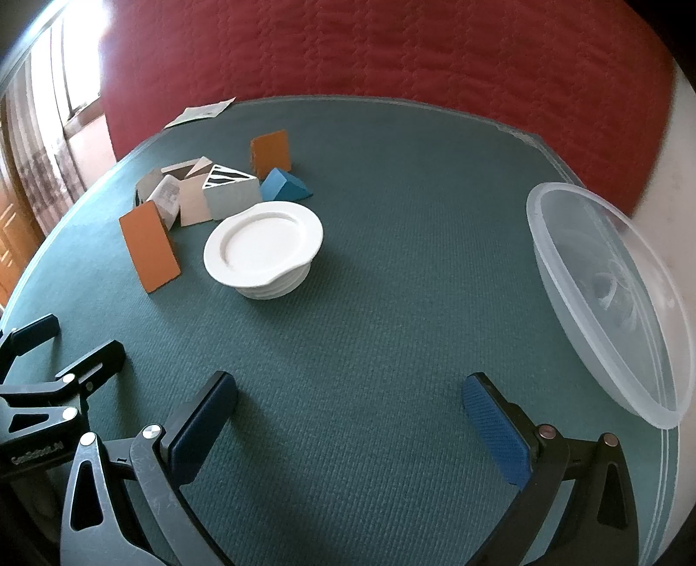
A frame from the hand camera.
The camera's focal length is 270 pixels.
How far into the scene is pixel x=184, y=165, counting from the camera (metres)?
0.192 metres.

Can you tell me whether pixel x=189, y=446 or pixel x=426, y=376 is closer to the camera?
Pixel x=189, y=446.

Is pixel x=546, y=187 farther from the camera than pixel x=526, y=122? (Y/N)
N.

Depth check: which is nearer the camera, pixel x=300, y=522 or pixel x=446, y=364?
Pixel x=300, y=522.

